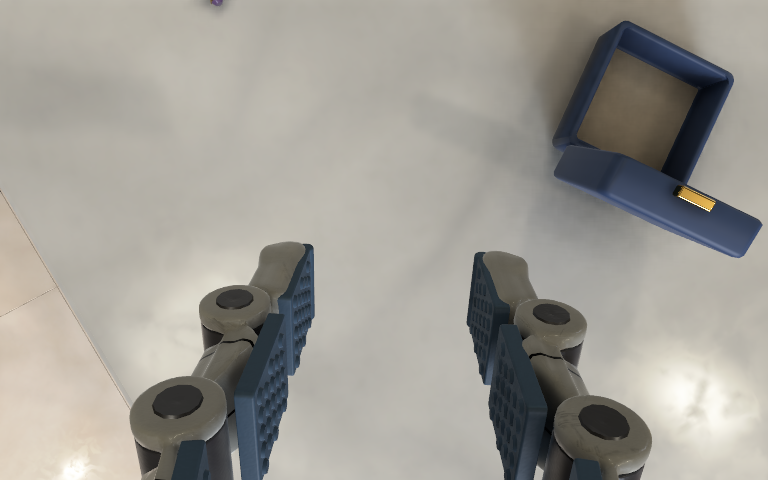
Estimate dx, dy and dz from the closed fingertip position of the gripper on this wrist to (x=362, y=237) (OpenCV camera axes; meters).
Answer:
(-0.014, -0.021, 0.179)

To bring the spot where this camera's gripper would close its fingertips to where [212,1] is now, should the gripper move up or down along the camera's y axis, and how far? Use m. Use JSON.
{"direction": "up", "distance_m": 0.145}

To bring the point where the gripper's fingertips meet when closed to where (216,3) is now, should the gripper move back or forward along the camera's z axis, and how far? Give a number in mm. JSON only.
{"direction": "forward", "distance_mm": 161}

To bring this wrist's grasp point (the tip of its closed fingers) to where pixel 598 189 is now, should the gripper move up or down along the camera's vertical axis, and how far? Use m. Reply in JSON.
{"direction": "up", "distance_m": 0.040}

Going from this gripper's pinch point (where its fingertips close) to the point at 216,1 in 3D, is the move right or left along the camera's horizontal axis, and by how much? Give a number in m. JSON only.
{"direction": "left", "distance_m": 0.090}

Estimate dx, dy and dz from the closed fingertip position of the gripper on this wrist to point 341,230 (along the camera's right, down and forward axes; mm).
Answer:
(-25, -25, 178)

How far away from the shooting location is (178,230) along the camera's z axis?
1.018 feet

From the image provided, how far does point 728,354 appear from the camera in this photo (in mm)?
338

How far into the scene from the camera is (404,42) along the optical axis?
314 mm

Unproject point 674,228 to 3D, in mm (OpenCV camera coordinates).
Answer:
(120, -5, 235)

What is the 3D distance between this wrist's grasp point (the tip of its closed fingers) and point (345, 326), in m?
0.185

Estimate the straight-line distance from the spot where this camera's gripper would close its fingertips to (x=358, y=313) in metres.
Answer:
0.184

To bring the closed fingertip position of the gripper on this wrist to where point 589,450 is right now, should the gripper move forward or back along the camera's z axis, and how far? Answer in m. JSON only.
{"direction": "back", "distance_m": 0.052}

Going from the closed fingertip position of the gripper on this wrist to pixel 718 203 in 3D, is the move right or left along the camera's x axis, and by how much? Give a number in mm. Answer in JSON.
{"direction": "right", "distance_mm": 134}

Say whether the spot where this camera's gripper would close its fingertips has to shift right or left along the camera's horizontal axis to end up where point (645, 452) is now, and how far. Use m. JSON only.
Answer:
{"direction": "right", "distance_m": 0.038}

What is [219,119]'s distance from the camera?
0.309m

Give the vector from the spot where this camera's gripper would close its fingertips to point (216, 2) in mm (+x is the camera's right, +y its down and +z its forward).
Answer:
(-90, -144, 161)
